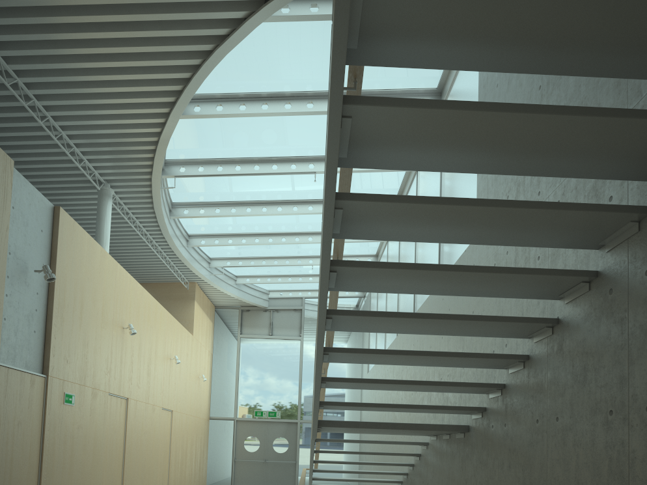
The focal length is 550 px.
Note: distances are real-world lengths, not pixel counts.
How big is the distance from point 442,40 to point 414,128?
13.2 inches

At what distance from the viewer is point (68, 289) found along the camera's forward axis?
713 cm

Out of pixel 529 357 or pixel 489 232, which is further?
pixel 529 357

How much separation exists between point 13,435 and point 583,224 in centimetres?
566

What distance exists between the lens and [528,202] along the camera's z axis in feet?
9.22

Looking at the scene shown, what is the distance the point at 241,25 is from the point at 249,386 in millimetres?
12467

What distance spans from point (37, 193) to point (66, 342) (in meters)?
1.75

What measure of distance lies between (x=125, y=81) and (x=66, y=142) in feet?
5.36

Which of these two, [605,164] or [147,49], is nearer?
[605,164]

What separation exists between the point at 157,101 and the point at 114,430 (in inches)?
191

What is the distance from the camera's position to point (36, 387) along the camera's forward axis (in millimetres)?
6106

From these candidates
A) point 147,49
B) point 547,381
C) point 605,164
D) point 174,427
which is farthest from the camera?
point 174,427

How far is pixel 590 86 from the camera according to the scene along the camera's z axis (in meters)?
3.70

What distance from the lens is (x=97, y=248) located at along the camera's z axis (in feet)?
26.9

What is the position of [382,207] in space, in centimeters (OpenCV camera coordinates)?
(29, -16, 285)

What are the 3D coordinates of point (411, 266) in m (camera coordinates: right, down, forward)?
(0.49, 0.13, 3.20)

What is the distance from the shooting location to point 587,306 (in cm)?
326

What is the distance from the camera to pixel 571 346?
11.1 ft

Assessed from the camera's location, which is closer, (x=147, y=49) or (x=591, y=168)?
(x=591, y=168)

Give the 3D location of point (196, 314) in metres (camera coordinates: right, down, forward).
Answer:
(-3.38, 1.85, 14.78)

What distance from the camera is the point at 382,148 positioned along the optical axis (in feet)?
8.78

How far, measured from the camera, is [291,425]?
54.0 ft

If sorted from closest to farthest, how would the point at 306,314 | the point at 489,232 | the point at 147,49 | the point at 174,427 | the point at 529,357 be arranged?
1. the point at 489,232
2. the point at 529,357
3. the point at 147,49
4. the point at 174,427
5. the point at 306,314
